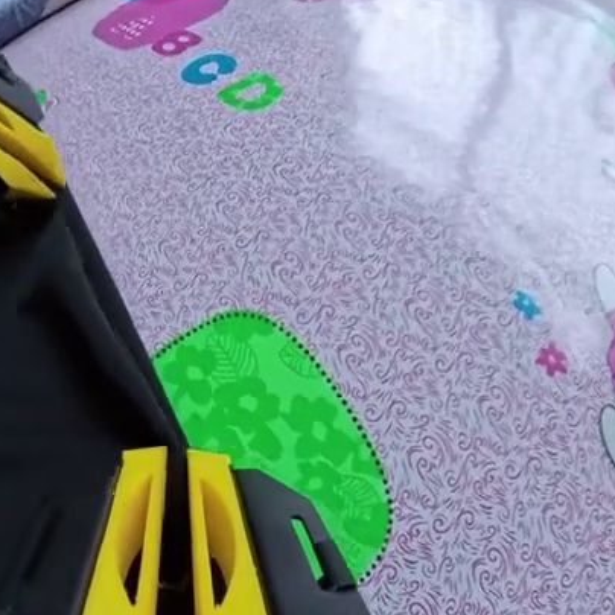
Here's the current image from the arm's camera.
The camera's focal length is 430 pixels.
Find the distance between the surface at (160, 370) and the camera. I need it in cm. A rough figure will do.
About 21 centimetres
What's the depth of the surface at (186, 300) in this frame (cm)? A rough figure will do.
About 22 centimetres
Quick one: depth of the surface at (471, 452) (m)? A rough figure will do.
About 0.18 metres
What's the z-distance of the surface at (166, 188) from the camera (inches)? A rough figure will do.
About 11 inches
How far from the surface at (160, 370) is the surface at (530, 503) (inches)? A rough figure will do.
About 7 inches
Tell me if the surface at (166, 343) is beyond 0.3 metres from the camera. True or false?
False
